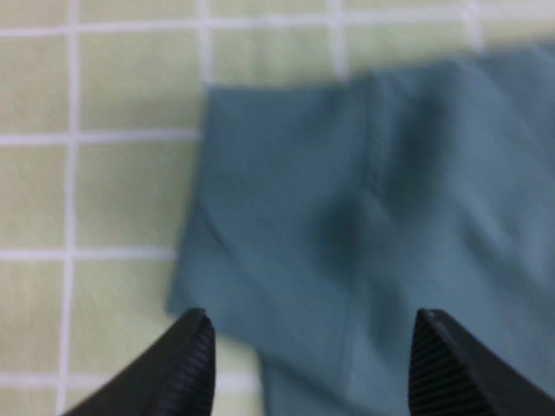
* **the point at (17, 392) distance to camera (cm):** 17.9
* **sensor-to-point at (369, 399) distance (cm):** 16.7
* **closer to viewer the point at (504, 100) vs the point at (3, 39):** point at (504, 100)
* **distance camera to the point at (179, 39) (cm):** 20.0
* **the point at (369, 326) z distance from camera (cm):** 16.9
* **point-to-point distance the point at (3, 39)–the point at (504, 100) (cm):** 17.9
